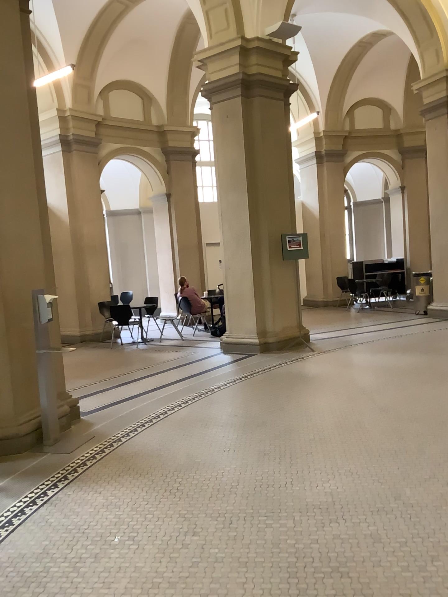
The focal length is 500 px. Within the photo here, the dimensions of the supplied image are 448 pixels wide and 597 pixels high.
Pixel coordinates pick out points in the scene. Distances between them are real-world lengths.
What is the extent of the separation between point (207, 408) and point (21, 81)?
3471 millimetres

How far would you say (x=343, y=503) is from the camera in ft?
9.47

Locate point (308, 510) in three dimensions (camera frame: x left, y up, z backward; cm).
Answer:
(-47, -122, -284)

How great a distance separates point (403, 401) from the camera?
466 centimetres

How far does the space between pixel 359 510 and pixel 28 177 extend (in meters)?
3.73

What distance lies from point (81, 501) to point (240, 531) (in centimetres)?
110

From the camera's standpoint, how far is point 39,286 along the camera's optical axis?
14.5 ft

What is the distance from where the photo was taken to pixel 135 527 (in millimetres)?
2799

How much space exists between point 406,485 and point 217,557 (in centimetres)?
130

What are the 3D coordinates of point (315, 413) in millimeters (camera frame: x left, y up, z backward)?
(-820, -1056, -4520)

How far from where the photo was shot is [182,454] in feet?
12.5

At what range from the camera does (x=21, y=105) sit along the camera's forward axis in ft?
14.3

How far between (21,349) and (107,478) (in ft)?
4.81

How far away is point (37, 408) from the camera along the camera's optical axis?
4.28m

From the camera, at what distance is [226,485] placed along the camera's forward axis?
3.24 meters

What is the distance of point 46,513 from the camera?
3.05 m

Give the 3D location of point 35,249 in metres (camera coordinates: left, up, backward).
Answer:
(1.70, 0.42, -4.45)
